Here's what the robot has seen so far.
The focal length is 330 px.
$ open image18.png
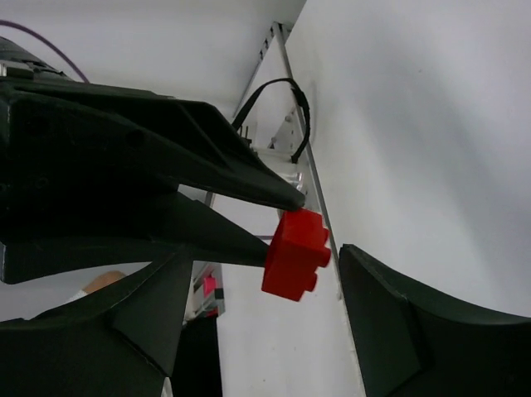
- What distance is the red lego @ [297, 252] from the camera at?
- 14.0cm.
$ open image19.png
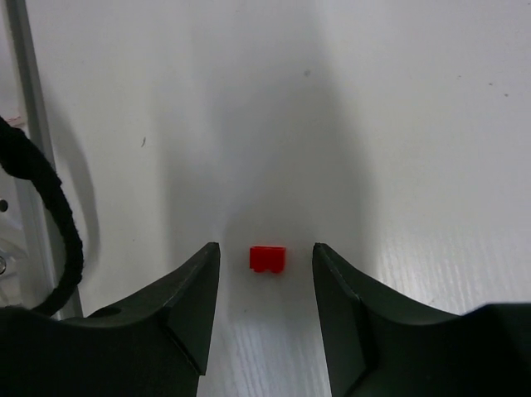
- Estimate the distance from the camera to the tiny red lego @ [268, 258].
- 15.1cm.
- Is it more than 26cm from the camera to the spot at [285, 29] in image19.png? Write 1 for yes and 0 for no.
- 0
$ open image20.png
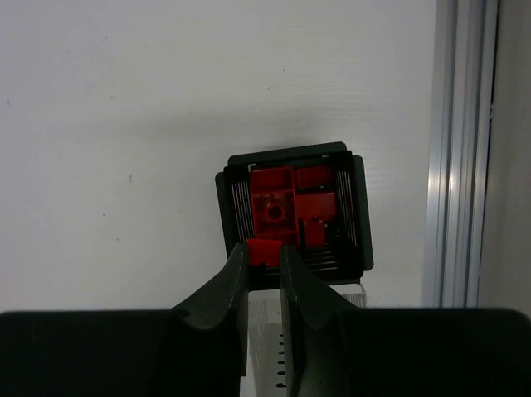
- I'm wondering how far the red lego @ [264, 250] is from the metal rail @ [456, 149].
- 23.8cm.
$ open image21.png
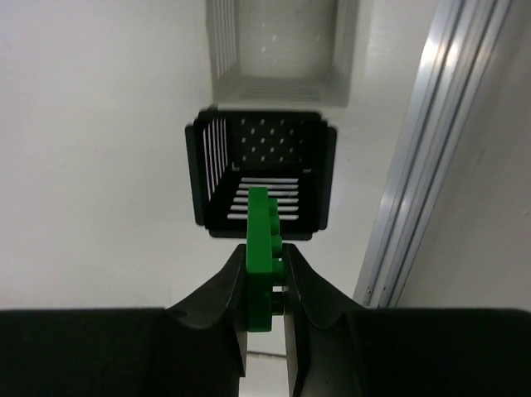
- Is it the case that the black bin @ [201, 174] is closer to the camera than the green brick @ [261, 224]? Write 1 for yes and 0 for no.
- 0
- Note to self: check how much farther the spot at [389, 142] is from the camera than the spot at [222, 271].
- 18.5cm.
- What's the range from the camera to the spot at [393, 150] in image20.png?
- 28.7cm.
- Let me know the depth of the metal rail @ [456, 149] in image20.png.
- 29.5cm.
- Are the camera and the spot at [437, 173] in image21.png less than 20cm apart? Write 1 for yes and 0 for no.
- 0
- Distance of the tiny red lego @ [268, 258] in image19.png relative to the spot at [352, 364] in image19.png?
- 7.6cm.
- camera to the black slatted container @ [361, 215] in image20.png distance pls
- 19.0cm.
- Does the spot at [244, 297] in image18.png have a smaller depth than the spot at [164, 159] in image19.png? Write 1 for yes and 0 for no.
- 0
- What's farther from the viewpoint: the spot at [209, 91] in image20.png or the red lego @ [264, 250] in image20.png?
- The spot at [209, 91] in image20.png.
